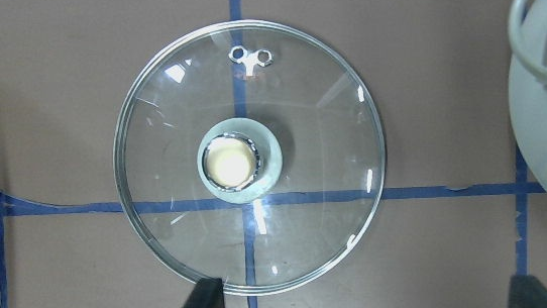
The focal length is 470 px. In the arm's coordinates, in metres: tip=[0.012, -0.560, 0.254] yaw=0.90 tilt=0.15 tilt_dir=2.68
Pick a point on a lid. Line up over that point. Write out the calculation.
Lid: at (302, 188)
Spot straight below the gripper: (360, 203)
Error right in the image: about -0.050 m
Error up in the image: about 0.014 m
Image right, in the arm's axes = (cos(yaw), sin(yaw)) = (cos(0.90), sin(0.90)) = (0.622, 0.783)
Image up, in the arm's axes = (-sin(yaw), cos(yaw)) = (-0.783, 0.622)
Move = error right * image right + error up * image up = -0.050 * (0.622, 0.783) + 0.014 * (-0.783, 0.622) = (-0.042, -0.030) m
Goal = tip + move = (0.012, -0.560) + (-0.042, -0.030) = (-0.030, -0.590) m
Distance to move = sqrt((-0.042)^2 + (-0.030)^2) = 0.052 m
Lined up before moving (within 0.02 m)? 0.052 >= 0.02, so no
